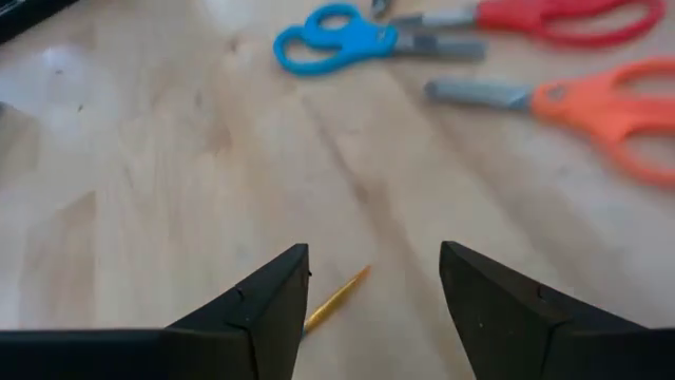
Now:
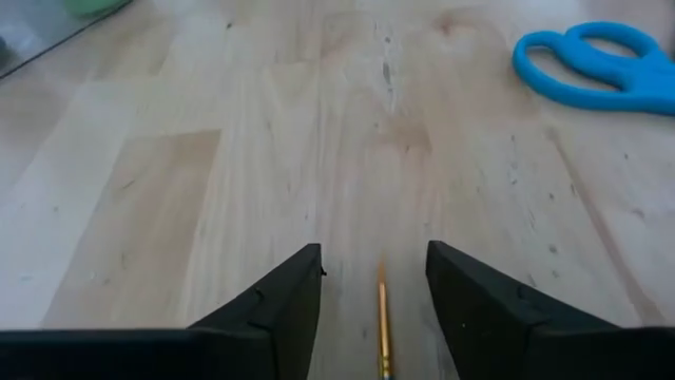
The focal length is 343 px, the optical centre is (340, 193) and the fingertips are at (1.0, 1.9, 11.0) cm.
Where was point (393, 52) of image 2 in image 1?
[201, 82]
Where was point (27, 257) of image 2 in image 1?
out of view
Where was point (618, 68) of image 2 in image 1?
[335, 36]
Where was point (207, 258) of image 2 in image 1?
[106, 284]
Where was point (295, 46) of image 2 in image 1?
[133, 105]
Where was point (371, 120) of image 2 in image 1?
[193, 140]
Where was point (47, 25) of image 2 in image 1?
out of view
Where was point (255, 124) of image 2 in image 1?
[118, 175]
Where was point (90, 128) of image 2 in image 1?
out of view
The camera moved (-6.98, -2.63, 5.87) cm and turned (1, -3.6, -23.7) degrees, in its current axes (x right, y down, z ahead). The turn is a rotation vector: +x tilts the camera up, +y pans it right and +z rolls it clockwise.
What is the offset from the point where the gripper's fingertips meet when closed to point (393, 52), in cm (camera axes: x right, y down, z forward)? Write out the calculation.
Same point in image 1: (201, 82)
Lens distortion: small
Without the rotation = (201, 82) rotated by (-1, 3.6, 23.7) degrees = (279, 49)
Parallax in x = 279 - 393 = -114 px
Pixels from centre = 279 - 340 = -61 px
Depth = (focal length * move right - pixels from centre * move ahead) / parallax = (343 * (-6.98) - (-61) * 5.87) / (-114) = (-2394.14 - (-358.07)) / (-114) = -2036.07 / (-114) = 17.9 cm
Right of the camera = (x - centre x) * depth / focal length = (393 - 340) * 17.9 / 343 = 2.8 cm
Down from the camera = (y - centre y) * depth / focal length = (52 - 193) * 17.9 / 343 = -7.4 cm
From the fingertips = (right, down, depth) - fingertips = (2.8, -7.4, 17.9) - (1.0, 1.9, 11.0) = (1.8, -9.3, 6.9) cm
Between the fingers? no
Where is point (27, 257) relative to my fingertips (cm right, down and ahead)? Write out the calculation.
Same point in image 1: out of view, so can't triangulate
Depth: about 13.3 cm
Right of the camera: about -12.3 cm
Down from the camera: about 2.5 cm
From the fingertips = (right, down, depth) - fingertips = (-12.3, 2.5, 13.3) - (1.0, 1.9, 11.0) = (-13.3, 0.6, 2.3) cm
Between the fingers? no
